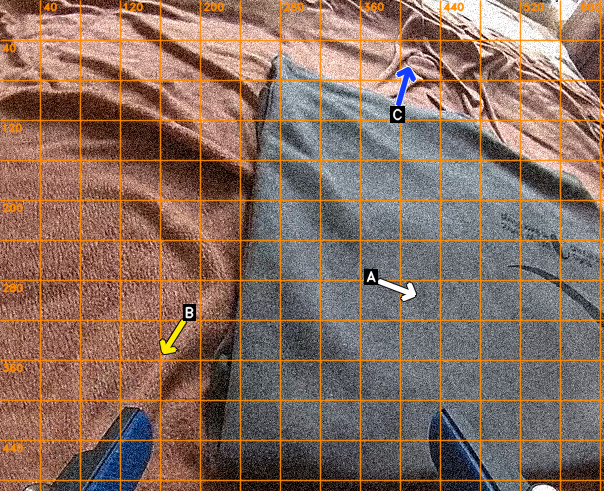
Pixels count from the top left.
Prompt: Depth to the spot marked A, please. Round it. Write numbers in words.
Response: Nine inches

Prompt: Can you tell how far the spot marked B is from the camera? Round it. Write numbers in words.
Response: Seven inches

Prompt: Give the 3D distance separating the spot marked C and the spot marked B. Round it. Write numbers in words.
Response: Seventeen inches

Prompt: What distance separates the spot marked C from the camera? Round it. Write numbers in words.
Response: Eighteen inches

